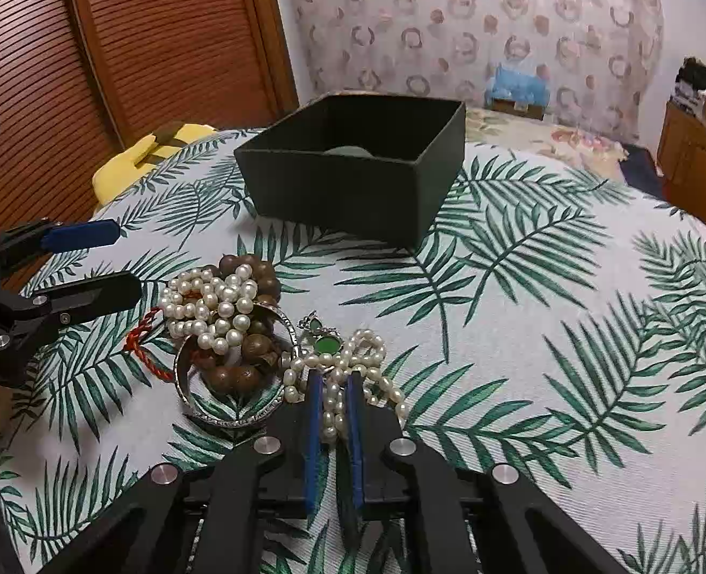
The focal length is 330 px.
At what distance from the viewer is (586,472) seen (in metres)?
0.092

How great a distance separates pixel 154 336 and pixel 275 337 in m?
0.085

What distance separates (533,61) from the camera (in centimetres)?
134.7

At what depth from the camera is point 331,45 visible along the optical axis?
1.754 metres

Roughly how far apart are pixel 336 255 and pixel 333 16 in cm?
220.0

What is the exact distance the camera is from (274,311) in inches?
5.80

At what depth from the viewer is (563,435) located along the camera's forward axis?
10.6cm

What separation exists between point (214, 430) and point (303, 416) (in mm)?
63

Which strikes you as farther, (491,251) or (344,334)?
(491,251)

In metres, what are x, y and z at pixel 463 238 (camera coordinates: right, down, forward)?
(0.067, -0.030, 0.193)

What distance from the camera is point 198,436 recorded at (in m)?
0.126

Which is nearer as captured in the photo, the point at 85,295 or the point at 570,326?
the point at 85,295

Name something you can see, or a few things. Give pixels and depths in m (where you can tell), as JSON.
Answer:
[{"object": "silver bangle", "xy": [234, 411]}, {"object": "small pearl strand", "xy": [336, 368]}, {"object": "black box", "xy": [352, 174], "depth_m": 0.171}]

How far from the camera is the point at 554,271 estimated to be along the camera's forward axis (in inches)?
6.55

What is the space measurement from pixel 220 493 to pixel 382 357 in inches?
3.66

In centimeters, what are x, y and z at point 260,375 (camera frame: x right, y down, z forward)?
(-4.0, 3.9, 13.7)

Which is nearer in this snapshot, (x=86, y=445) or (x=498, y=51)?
(x=86, y=445)

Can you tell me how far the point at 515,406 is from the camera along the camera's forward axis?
0.119 m
